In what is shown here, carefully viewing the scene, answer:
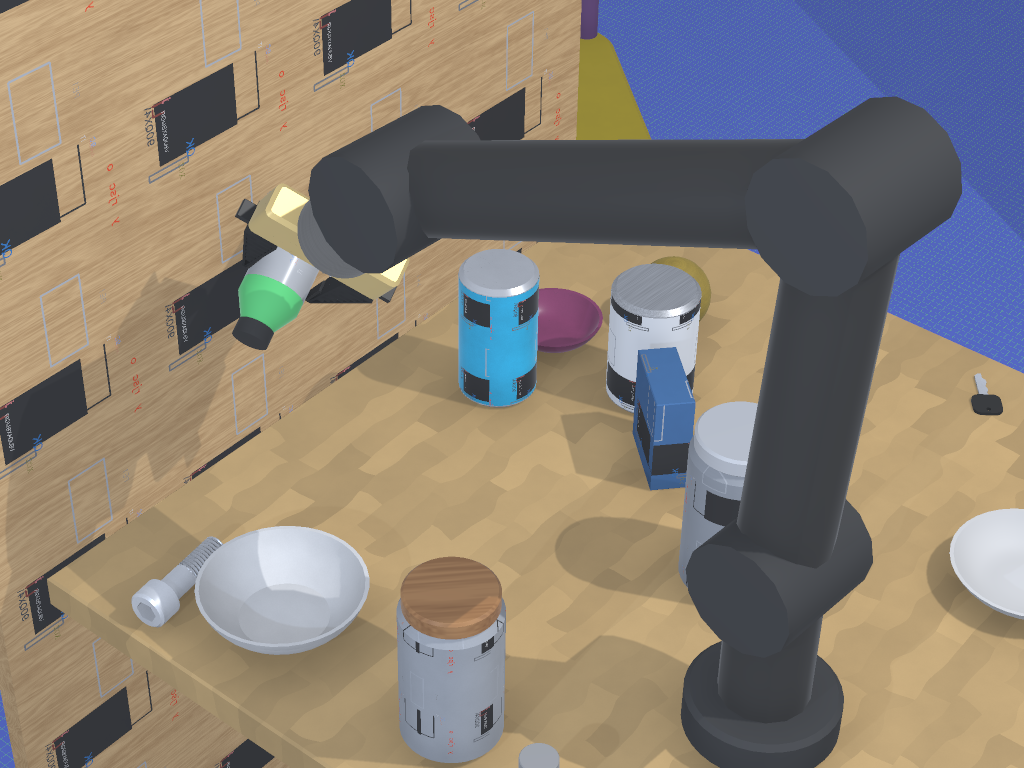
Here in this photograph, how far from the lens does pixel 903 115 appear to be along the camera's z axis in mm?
1200

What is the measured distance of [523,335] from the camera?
1.733 metres

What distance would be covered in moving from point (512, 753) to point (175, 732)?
557 millimetres

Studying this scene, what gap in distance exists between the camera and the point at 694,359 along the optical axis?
1757mm

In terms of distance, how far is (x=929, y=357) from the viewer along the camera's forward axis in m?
1.840

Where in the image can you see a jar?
(451, 659)

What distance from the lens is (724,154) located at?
1.237m

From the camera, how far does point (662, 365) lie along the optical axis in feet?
5.514

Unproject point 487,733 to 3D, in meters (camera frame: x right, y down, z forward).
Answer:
(-0.017, 0.241, 1.455)

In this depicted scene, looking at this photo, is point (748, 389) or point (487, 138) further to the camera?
point (487, 138)

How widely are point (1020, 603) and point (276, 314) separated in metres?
0.612

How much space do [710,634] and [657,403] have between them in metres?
0.189

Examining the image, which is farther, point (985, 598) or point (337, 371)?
point (337, 371)

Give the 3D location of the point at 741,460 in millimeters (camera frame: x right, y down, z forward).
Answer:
(164, 55, 1504)

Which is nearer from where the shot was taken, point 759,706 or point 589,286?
point 759,706

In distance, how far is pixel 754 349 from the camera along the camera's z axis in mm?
1845

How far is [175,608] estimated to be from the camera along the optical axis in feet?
5.122

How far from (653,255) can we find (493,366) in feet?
0.911
